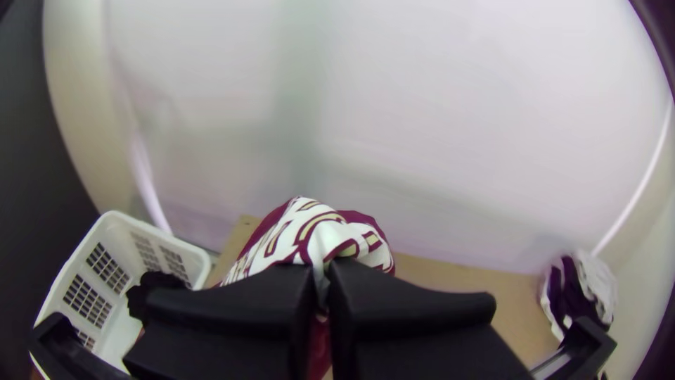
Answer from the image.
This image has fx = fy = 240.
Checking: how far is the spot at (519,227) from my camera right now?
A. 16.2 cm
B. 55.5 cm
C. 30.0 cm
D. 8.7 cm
B. 55.5 cm
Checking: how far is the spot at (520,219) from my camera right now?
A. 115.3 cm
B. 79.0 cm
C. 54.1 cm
C. 54.1 cm
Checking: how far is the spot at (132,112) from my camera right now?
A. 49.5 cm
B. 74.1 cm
A. 49.5 cm
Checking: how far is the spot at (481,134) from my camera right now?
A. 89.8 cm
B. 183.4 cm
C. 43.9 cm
C. 43.9 cm
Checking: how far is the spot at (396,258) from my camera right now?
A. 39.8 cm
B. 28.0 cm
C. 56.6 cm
C. 56.6 cm
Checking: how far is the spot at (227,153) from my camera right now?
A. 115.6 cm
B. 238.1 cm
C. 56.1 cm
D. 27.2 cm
C. 56.1 cm
